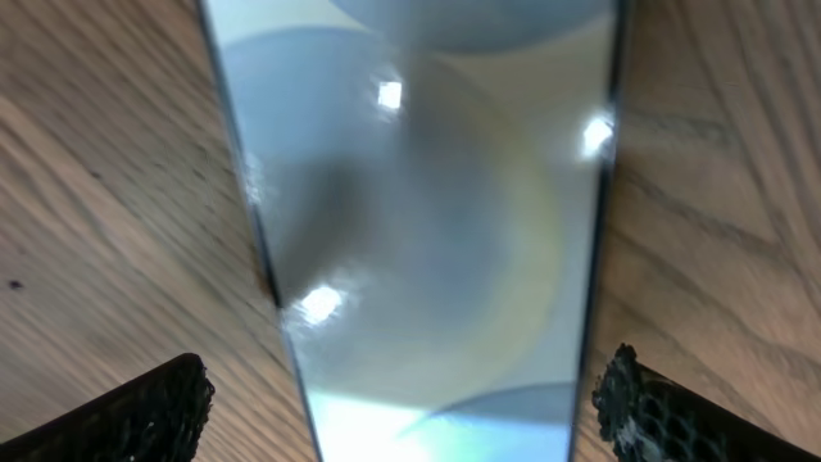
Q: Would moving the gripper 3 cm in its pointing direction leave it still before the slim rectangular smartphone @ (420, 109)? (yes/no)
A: no
